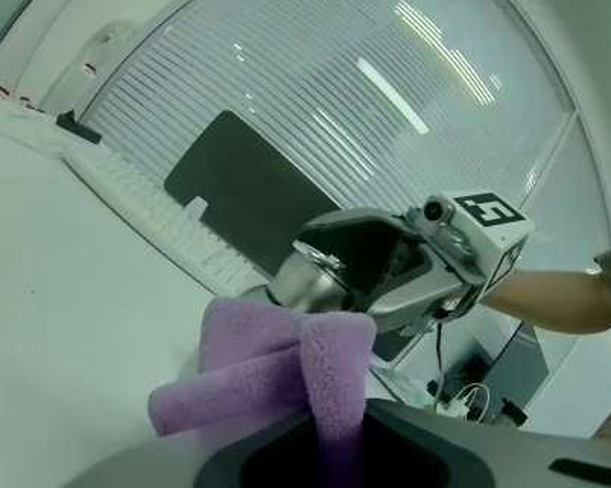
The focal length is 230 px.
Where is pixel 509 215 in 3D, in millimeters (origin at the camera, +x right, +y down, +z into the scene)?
(179, -34, 160)

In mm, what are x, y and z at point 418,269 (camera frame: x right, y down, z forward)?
(82, 17, 153)

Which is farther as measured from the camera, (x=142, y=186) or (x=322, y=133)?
(x=322, y=133)

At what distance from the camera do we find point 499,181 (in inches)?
26.69

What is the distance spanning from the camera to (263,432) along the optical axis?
0.061 metres

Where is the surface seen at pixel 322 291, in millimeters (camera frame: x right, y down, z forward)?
(10, 28, 135)

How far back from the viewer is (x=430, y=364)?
0.689 m

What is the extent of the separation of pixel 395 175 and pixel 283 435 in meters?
0.688

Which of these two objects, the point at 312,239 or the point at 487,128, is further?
the point at 487,128

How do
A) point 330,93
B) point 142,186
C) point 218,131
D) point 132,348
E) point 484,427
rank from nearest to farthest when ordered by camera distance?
point 484,427 < point 132,348 < point 142,186 < point 218,131 < point 330,93

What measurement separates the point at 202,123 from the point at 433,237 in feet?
1.988

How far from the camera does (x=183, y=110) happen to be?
0.549m

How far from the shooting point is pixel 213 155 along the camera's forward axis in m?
0.532

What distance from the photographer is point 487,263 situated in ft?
0.483

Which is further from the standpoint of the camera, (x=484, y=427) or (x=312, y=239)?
(x=312, y=239)

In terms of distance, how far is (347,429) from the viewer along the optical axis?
0.069 metres

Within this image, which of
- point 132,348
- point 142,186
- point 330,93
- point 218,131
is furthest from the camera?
point 330,93

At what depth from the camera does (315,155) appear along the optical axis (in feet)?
1.988

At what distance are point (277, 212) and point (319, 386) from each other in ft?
1.659

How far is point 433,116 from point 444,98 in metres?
0.091

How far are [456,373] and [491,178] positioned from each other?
78.6cm

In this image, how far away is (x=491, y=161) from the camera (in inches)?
26.33

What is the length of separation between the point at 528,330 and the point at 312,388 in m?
0.956
